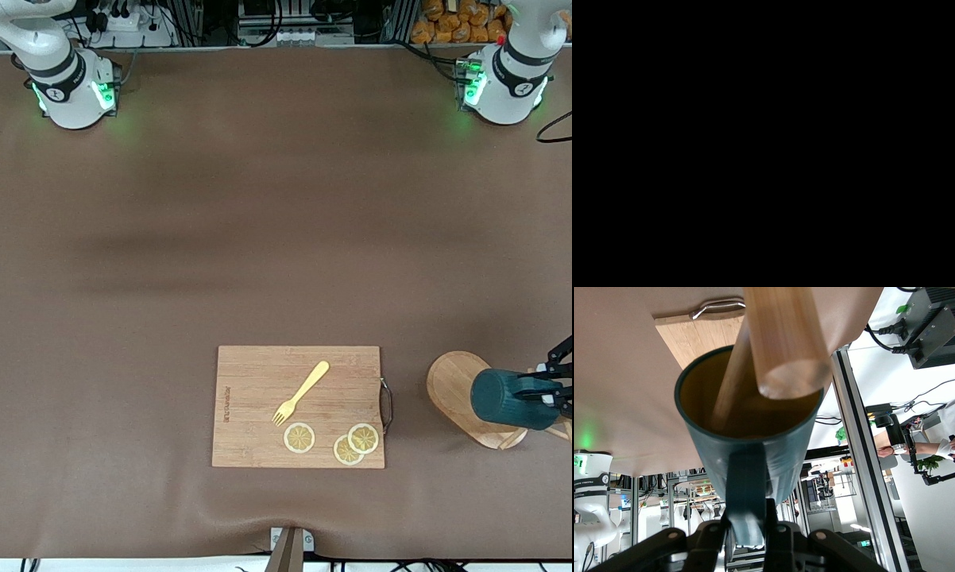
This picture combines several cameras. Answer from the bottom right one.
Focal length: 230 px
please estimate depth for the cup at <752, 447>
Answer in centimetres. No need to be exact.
10 cm
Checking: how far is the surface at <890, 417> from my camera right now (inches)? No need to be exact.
44 in
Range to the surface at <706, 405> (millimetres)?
147 mm
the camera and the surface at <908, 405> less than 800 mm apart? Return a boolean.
false
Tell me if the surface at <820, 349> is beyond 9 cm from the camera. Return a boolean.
false
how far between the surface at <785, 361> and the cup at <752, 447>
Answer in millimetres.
47 mm
